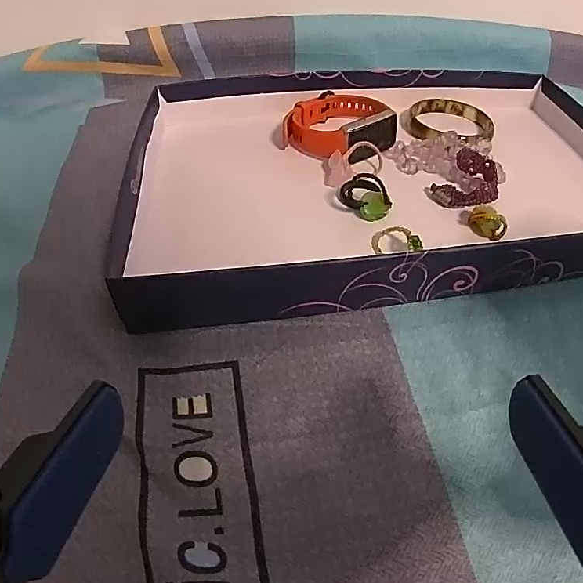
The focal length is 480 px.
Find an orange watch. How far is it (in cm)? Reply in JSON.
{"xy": [373, 121], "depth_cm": 27.2}
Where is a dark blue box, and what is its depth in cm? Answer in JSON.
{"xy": [225, 206], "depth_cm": 25.0}
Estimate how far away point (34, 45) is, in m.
0.355
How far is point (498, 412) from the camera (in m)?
0.165
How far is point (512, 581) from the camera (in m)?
0.116
